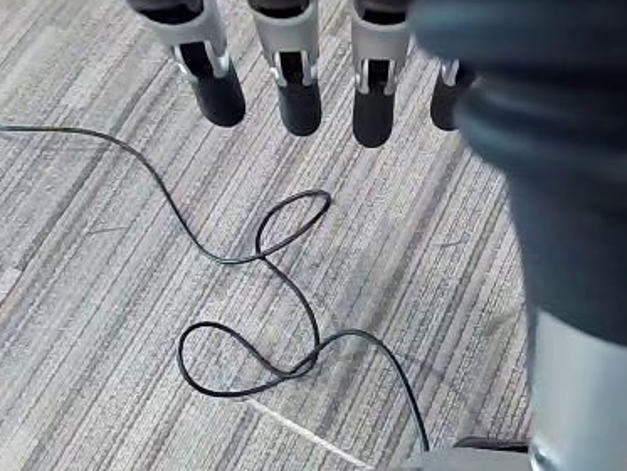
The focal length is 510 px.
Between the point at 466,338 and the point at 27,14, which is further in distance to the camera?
the point at 27,14

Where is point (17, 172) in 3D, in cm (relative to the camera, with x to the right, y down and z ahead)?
(-40.6, -8.8, 74.8)

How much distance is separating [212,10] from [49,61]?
2.602 feet

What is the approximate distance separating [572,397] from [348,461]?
0.504m

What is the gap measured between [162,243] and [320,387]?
0.895 feet

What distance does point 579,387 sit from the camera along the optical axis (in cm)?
6.8

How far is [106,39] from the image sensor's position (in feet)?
2.594

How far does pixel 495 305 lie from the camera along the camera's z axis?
1.772ft

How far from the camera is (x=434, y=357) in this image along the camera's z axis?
53.9cm

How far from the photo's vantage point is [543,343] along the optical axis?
0.069 m

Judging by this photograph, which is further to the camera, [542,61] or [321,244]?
[321,244]

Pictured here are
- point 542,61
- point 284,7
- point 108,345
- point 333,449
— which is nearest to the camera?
point 542,61

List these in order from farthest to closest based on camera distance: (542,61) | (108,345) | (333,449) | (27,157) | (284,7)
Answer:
1. (27,157)
2. (108,345)
3. (333,449)
4. (284,7)
5. (542,61)

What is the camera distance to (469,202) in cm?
58.3

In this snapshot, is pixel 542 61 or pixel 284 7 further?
pixel 284 7

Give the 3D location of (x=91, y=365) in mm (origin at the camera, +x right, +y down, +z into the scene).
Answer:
(-258, 153, 633)

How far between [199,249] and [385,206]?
9.37 inches

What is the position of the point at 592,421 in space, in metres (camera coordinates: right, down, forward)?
(0.040, 0.027, 0.070)

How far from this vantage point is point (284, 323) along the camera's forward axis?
0.592 metres

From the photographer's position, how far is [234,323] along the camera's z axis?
23.93 inches

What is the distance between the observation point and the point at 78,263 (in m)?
0.682

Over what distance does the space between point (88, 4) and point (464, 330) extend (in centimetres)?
74.2

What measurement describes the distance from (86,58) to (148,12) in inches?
30.09
